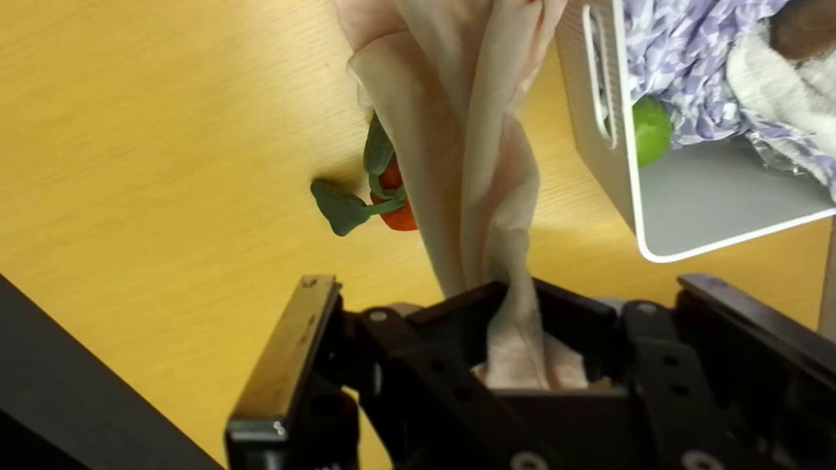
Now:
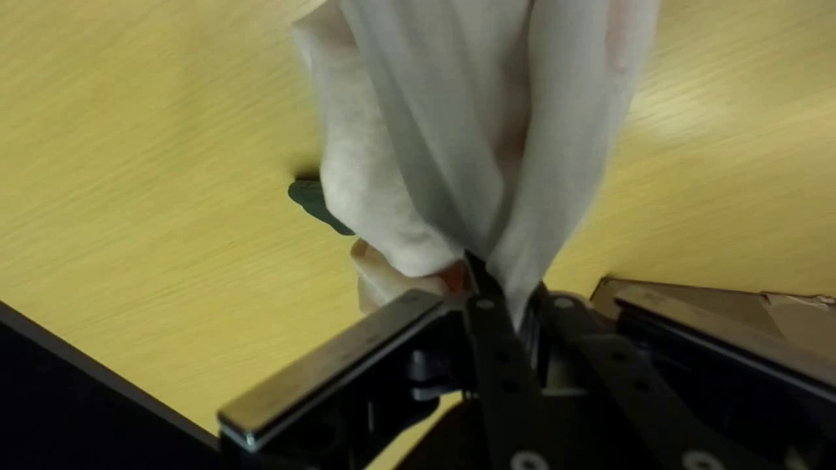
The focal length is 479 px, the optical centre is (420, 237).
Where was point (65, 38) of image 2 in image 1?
[178, 161]
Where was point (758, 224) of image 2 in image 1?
[588, 287]
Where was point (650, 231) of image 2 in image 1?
hidden
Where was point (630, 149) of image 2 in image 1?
hidden
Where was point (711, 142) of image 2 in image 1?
[554, 238]
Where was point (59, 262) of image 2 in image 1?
[120, 297]
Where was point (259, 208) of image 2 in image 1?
[276, 265]
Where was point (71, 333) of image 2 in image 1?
[107, 353]
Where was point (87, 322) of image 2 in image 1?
[124, 344]
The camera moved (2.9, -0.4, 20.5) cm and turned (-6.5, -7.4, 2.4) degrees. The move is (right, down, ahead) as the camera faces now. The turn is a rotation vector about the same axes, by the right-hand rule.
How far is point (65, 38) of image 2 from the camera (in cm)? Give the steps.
Same point in image 1: (178, 161)
Lens distortion: small
Corrected for the turn = (178, 161) rotated by (6.5, 7.4, -2.4) degrees = (243, 119)
Shift in x = 243 - 65 = 178 px
Pixels from centre = 243 - 420 = -177 px
Depth = (focal length * move right - pixels from centre * move ahead) / shift = (479 * 2.9 - (-177) * 20.5) / 178 = (1389.1 - (-3628.5)) / 178 = 5017.6 / 178 = 28.2 cm
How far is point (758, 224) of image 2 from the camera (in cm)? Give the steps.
Same point in image 1: (588, 287)
Lens distortion: small
Corrected for the turn = (588, 287) rotated by (6.5, 7.4, -2.4) degrees = (661, 225)
Shift in x = 661 - 758 = -97 px
Pixels from centre = 661 - 420 = 241 px
Depth = (focal length * move right - pixels from centre * move ahead) / shift = (479 * 2.9 - 241 * 20.5) / (-97) = (1389.1 - 4940.5) / (-97) = -3551.4 / (-97) = 36.6 cm
